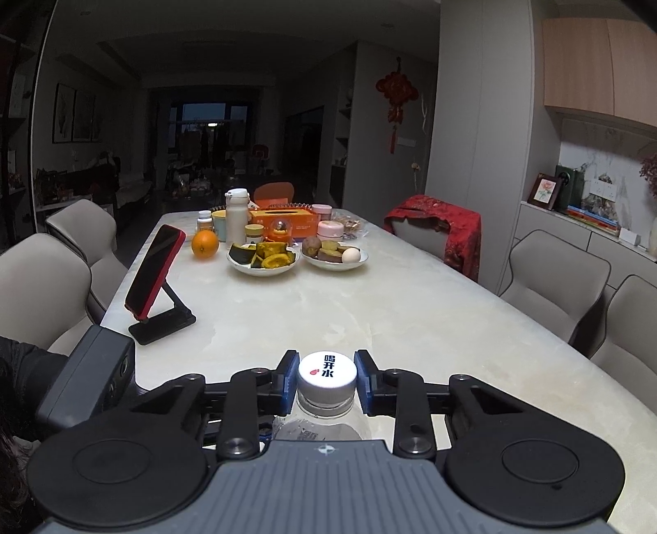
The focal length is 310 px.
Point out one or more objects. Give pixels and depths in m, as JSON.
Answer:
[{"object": "table", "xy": [410, 321], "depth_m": 0.558}, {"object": "black stand", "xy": [163, 325], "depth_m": 0.446}]

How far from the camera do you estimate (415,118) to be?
2.966m

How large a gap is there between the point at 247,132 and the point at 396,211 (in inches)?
180.56

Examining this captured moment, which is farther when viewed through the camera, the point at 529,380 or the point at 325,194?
the point at 325,194

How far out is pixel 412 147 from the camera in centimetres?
310.8

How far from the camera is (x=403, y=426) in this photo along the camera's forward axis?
66 mm

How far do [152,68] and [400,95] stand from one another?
3920mm

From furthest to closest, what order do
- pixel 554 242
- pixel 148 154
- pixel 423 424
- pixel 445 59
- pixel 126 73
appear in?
pixel 148 154 → pixel 126 73 → pixel 445 59 → pixel 554 242 → pixel 423 424

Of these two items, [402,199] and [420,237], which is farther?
[402,199]

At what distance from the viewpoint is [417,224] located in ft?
4.539

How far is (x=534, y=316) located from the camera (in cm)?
101.8

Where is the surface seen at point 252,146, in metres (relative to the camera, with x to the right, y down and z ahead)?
(-1.349, -2.475, 5.010)

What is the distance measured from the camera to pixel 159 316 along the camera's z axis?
46.8cm

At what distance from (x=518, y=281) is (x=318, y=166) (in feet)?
10.262

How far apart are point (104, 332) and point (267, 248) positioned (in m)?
0.546

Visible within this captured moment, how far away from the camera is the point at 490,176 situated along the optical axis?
1392mm

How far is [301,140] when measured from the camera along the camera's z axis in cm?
419.7

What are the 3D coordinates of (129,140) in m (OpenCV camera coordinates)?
(-3.496, -2.539, 4.118)
